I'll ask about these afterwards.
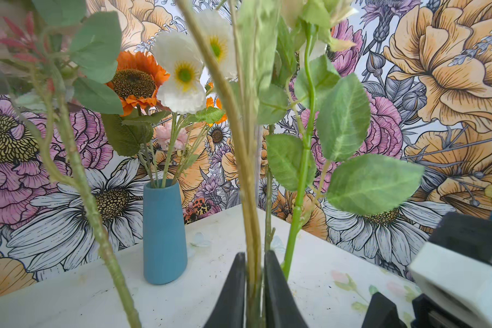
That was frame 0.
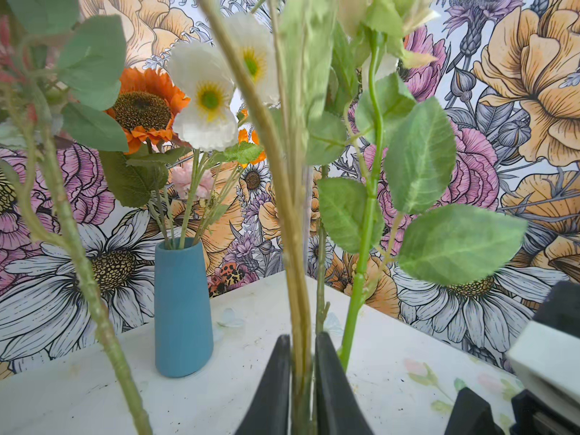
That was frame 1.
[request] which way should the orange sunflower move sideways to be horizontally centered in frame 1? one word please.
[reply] right
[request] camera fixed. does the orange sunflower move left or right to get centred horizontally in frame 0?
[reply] right
